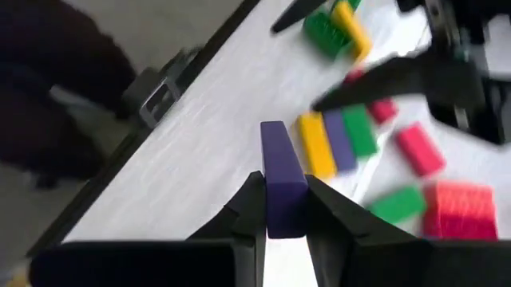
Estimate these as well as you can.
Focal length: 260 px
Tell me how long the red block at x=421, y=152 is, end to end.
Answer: Roughly 59 millimeters.
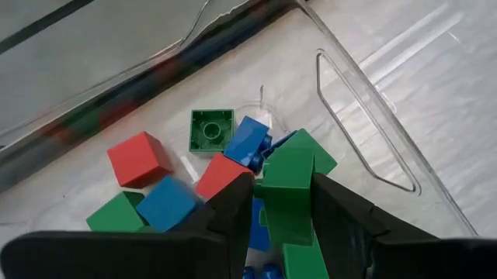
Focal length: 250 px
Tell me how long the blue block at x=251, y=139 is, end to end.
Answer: Roughly 31 millimeters.
